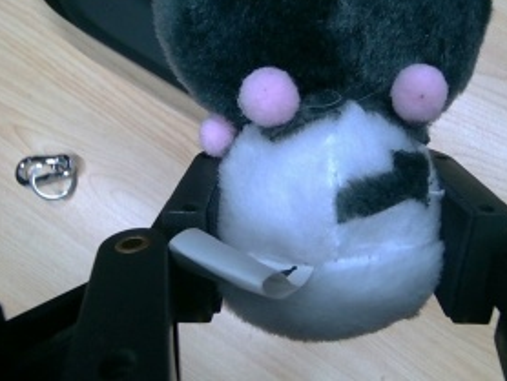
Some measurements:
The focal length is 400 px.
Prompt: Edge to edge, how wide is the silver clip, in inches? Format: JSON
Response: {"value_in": 1.7}

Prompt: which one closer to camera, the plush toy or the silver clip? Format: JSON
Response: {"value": "plush toy"}

